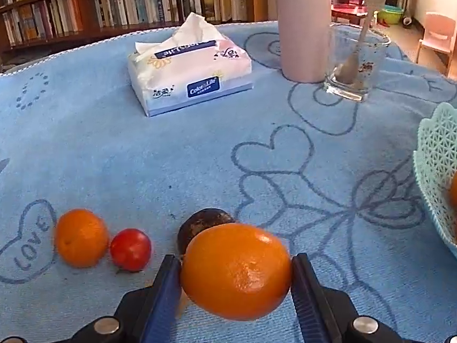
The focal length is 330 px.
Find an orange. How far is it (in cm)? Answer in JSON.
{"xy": [236, 270], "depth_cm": 10.6}
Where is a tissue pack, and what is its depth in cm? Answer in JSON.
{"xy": [188, 73], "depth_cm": 32.7}
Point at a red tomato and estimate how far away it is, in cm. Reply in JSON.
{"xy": [129, 249], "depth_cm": 19.5}
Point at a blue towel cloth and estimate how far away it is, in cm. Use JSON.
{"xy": [111, 168], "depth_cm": 27.5}
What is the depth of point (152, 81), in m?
0.318
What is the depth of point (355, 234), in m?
0.216
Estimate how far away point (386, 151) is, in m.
0.280
